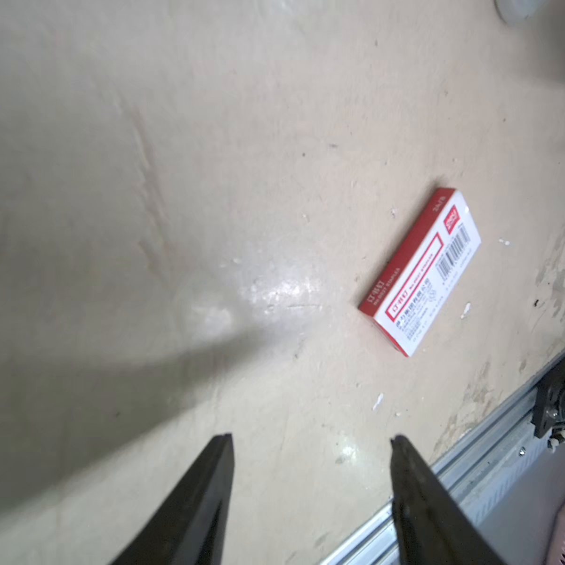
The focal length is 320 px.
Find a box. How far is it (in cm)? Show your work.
Position in the image: (404, 301)
Opposite edges: (384, 332), (467, 206)
Apparent size = √((467 - 384)² + (332 - 206)²) = 151 px
True size ≈ 7.1 cm
Distance = focal length × true size / apparent size = 320 × 7.1 / 151 = 15.0 cm
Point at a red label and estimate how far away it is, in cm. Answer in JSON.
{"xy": [451, 220], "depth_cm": 14.9}
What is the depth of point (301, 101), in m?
0.10
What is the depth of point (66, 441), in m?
0.09
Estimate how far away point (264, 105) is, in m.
0.10
